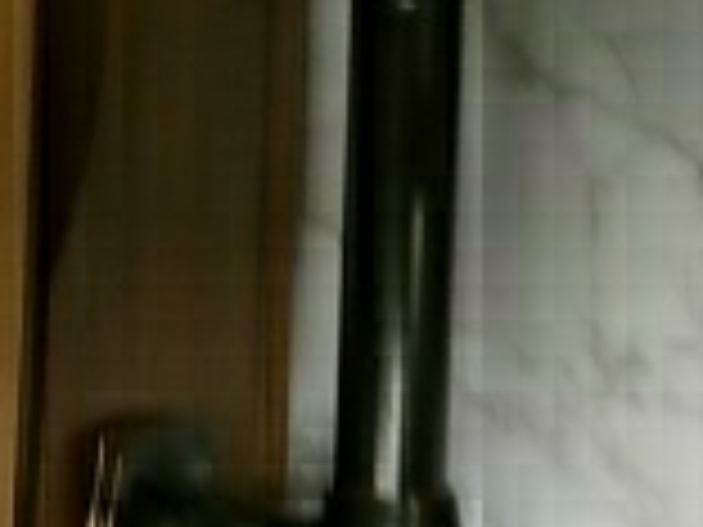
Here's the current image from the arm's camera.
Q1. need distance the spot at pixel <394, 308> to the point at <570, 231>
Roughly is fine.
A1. 9 centimeters

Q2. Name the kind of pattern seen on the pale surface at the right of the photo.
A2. Marble-like veins

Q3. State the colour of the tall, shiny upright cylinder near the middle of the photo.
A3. It is black.

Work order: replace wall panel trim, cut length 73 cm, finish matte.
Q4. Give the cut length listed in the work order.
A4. The cut length listed is 73 cm.

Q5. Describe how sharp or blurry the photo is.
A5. The photo is blurry and low in detail.

